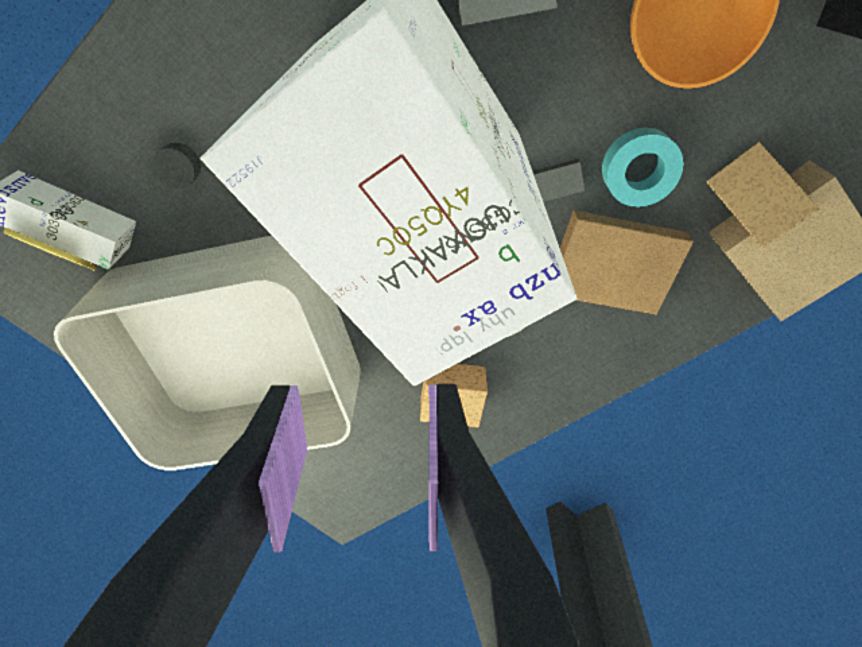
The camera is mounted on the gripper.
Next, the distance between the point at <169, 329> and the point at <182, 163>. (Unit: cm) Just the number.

18.9

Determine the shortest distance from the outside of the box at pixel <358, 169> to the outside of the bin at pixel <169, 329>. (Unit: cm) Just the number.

11.5

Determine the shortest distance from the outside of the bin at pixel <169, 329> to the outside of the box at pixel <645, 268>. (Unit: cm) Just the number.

20.5

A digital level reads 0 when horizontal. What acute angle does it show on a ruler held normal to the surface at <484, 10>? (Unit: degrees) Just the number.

90

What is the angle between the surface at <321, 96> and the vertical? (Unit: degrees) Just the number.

90

